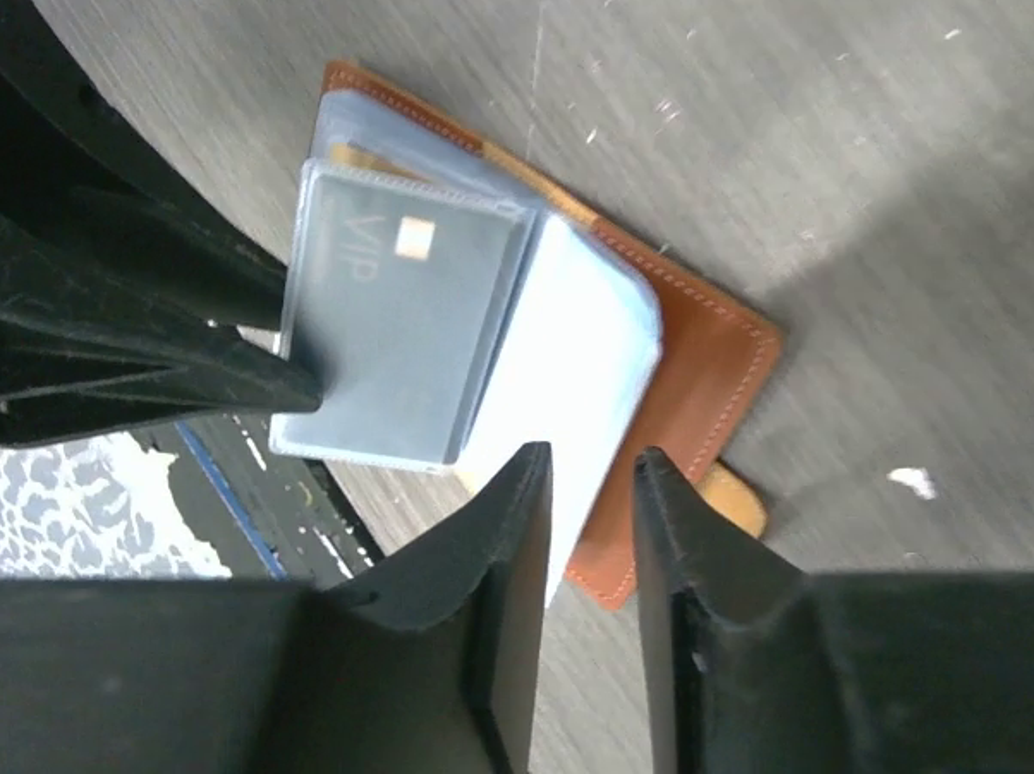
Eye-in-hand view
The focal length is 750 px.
In the real world, how wide is the grey credit card?
1: 10 cm
2: 6 cm
3: 19 cm
-> 2
